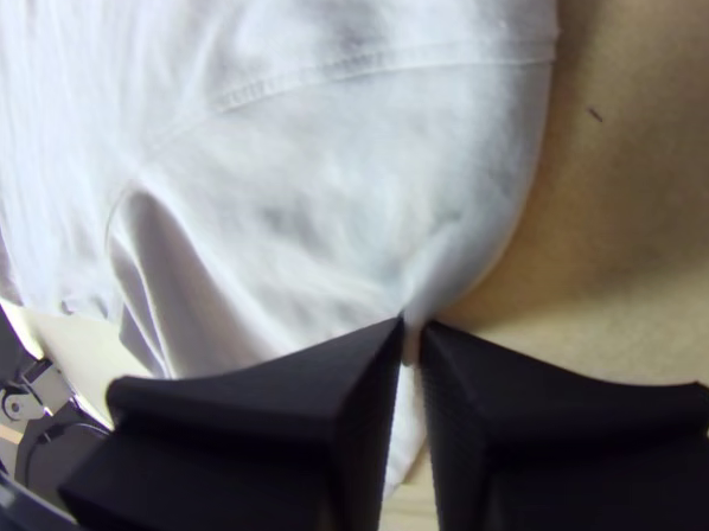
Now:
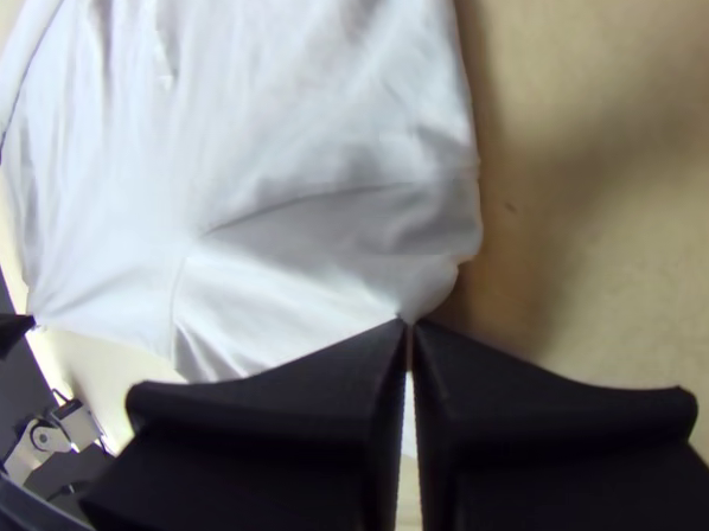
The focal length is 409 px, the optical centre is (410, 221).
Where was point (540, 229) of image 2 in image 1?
[636, 154]
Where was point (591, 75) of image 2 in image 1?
out of view
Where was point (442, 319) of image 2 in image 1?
[467, 284]
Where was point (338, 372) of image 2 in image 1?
on the gripper
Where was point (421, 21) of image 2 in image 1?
out of view
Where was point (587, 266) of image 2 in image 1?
[694, 217]
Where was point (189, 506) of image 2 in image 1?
on the gripper
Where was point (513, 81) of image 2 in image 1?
out of view
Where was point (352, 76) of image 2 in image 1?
out of view
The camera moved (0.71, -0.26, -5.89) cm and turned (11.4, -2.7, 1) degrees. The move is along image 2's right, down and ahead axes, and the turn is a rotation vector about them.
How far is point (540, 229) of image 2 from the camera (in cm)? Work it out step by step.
Same point in image 1: (636, 154)
Lens distortion: too large to triangulate
Depth ≈ 13.3 cm
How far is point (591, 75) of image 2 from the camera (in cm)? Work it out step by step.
Same point in image 1: out of view, so can't triangulate
Depth ≈ 11.4 cm
